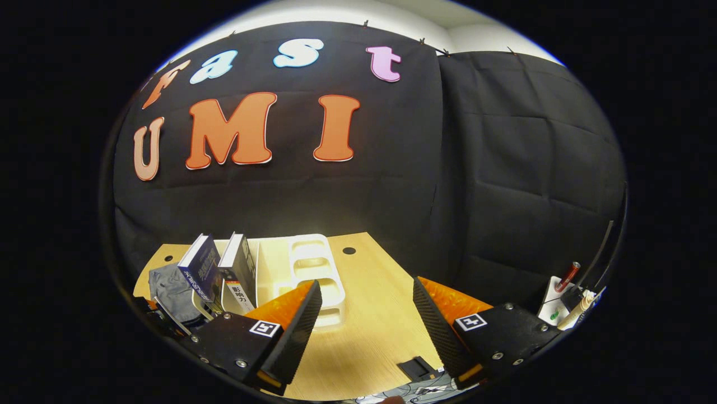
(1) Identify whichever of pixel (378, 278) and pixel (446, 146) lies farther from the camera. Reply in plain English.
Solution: It would be pixel (446, 146).
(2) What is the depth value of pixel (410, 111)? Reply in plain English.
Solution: Approximately 72.1 cm.
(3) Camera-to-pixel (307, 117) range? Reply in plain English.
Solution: Somewhere near 56.2 cm.
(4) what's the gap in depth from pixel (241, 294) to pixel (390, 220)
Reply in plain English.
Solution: Close to 68.3 cm.
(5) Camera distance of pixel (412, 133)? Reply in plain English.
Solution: 76.9 cm from the camera.
